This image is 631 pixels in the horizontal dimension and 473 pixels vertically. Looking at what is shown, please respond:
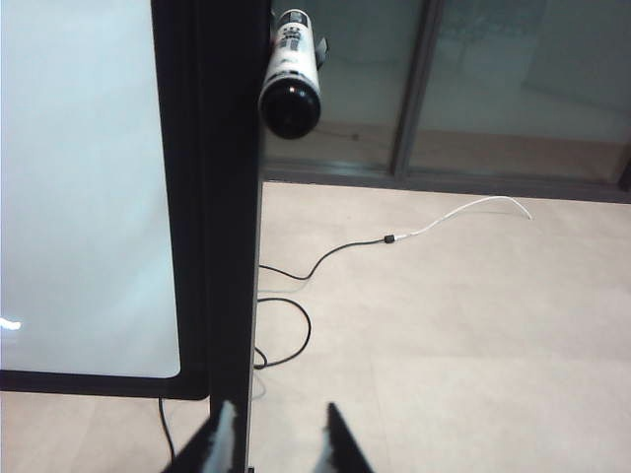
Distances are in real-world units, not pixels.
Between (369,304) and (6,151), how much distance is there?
4.057ft

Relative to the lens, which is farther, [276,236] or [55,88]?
[276,236]

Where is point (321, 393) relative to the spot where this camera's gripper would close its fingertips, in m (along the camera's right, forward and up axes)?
(0.011, 0.969, -0.339)

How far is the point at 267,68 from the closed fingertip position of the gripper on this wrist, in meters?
0.09

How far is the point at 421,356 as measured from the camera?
1207 millimetres

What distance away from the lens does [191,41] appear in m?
0.14

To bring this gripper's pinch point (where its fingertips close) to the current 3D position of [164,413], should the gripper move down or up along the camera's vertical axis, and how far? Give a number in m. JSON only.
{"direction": "down", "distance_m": 0.349}

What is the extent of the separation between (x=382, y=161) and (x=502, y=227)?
0.57 metres

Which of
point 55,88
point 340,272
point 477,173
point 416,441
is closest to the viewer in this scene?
point 55,88

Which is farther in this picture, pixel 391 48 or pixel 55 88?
pixel 391 48

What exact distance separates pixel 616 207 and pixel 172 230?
235.0 cm

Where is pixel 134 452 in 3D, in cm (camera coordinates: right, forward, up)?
(-37.3, 90.0, -43.5)

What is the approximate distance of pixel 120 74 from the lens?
15.2cm

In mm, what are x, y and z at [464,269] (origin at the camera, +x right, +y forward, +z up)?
(497, 1553, -119)

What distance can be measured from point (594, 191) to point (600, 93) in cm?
45.4

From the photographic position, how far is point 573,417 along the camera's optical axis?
3.594 ft

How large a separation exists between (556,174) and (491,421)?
1.38 metres

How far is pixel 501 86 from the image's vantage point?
178.7 cm

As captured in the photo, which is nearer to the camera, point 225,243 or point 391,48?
point 225,243

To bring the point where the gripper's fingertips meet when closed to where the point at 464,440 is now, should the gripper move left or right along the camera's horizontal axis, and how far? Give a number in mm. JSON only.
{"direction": "right", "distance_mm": 330}

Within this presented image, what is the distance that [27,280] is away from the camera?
19.7 centimetres

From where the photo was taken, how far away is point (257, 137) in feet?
0.50

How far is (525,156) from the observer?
1.97 metres

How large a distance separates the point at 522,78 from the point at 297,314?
4.272 ft

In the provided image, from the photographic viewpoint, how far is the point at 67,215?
180 mm

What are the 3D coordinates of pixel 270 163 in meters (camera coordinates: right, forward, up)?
(-0.218, 1.935, 0.311)

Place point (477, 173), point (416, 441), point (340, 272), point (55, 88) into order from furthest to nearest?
point (477, 173)
point (340, 272)
point (416, 441)
point (55, 88)
